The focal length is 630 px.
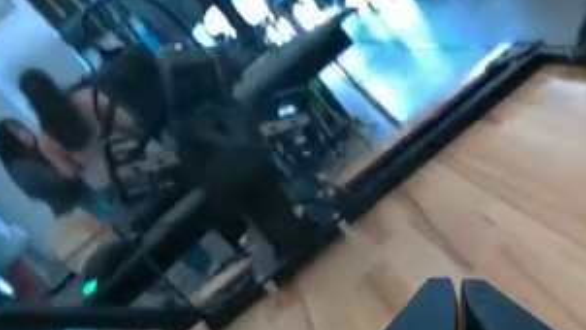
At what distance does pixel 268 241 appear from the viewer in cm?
75.0

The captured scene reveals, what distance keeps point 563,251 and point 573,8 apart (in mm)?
3071

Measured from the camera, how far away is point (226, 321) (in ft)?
2.424

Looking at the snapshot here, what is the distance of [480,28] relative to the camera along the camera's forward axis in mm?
3856

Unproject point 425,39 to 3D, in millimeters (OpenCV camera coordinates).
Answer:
(913, -851, 4241)

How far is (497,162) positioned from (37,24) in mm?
4398

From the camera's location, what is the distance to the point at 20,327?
731 millimetres

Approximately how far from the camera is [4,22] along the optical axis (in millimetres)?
4439

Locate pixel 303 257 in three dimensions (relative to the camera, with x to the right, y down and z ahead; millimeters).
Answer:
(15, 104, 719)

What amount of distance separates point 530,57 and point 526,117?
0.127m

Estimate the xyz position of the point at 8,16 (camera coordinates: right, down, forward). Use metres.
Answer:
(-1.780, -0.944, 4.449)

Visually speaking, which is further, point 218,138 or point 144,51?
point 144,51

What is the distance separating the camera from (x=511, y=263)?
452 mm

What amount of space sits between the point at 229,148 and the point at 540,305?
289 millimetres

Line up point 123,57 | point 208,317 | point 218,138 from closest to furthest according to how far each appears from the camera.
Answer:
point 218,138 < point 123,57 < point 208,317

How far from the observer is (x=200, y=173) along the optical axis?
56.0 cm

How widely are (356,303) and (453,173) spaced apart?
0.604 feet

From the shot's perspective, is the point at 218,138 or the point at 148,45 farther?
the point at 148,45

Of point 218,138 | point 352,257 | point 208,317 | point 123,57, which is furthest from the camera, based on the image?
point 208,317

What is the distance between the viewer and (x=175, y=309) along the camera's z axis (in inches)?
28.66

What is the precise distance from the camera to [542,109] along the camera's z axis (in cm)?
62.9

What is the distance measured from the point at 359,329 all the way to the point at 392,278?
58 millimetres
